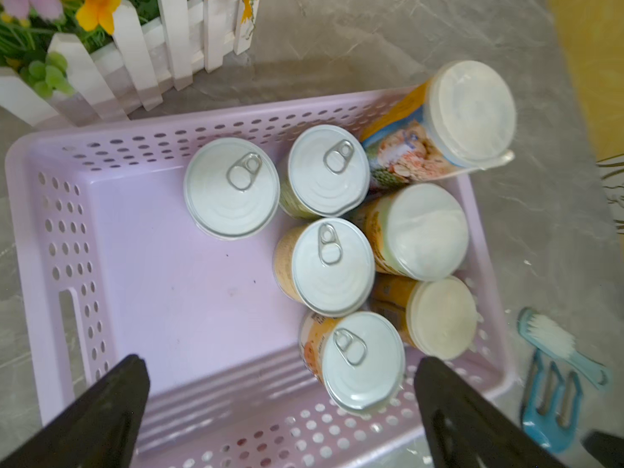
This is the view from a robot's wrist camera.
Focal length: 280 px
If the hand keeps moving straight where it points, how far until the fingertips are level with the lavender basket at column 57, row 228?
0.106 m

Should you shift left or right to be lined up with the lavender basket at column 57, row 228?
left

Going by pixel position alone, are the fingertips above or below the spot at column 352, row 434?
above

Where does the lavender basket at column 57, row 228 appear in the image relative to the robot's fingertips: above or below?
above

